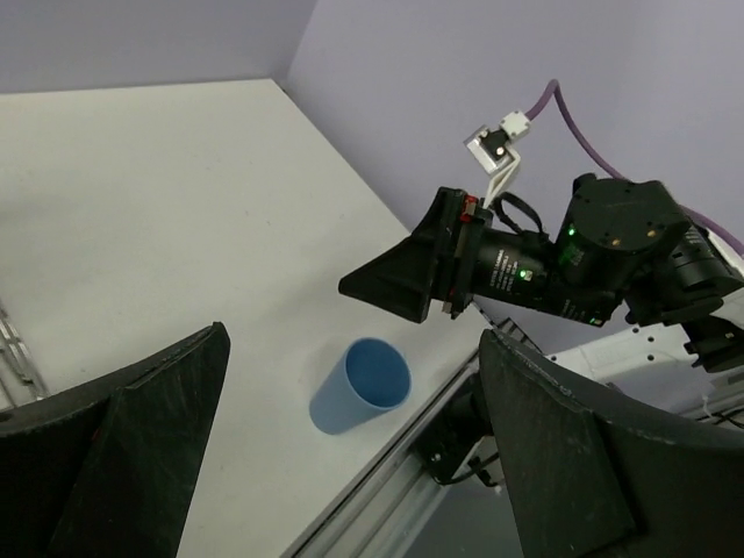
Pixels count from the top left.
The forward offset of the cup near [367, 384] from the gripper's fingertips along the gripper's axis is 7.1 inches.
